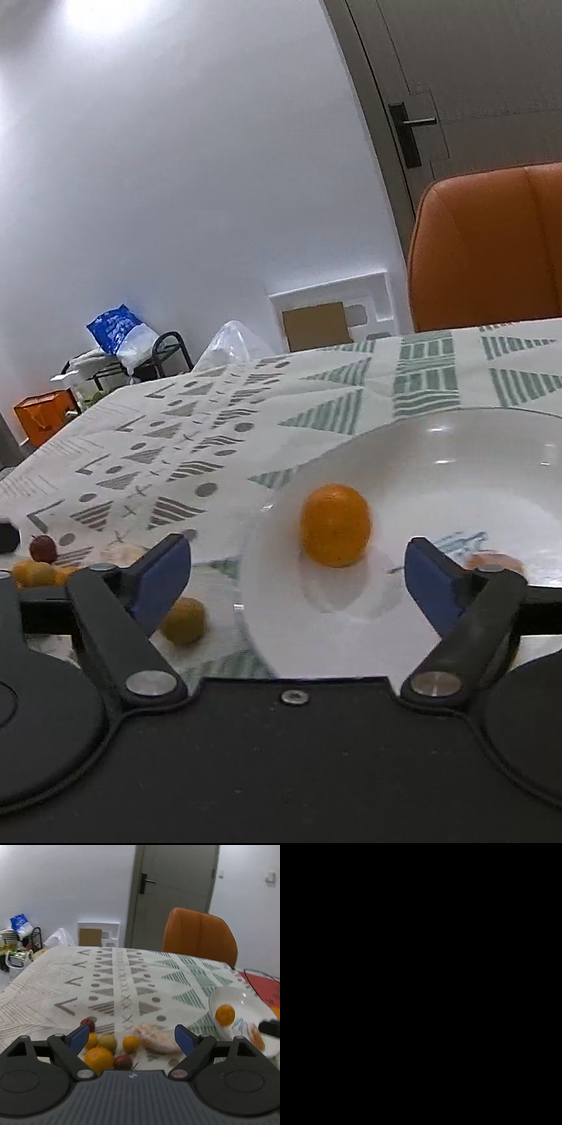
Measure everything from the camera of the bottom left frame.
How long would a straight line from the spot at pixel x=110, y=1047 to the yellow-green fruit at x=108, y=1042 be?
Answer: My estimate is 0.3 inches.
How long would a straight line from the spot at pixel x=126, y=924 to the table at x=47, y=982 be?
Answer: My estimate is 57.3 inches.
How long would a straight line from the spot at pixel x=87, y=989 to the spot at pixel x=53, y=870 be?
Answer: My estimate is 66.9 inches.
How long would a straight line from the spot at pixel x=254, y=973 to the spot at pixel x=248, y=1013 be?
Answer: My estimate is 15.7 inches.
